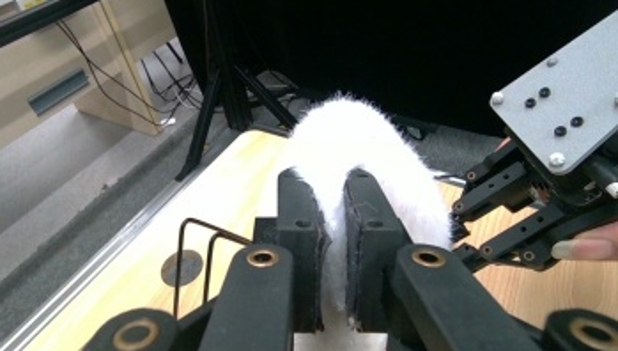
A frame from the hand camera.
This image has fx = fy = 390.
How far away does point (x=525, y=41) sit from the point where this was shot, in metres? Point (x=525, y=41) sits about 1.113 metres away.
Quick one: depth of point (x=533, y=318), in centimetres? It's 36.8 centimetres away.
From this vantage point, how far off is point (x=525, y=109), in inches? Its depth is about 6.9 inches.
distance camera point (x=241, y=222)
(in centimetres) Estimated at 47.4 centimetres.
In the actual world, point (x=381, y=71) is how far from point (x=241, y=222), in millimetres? Approximately 1078 millimetres.
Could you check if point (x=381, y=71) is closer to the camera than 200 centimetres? Yep.
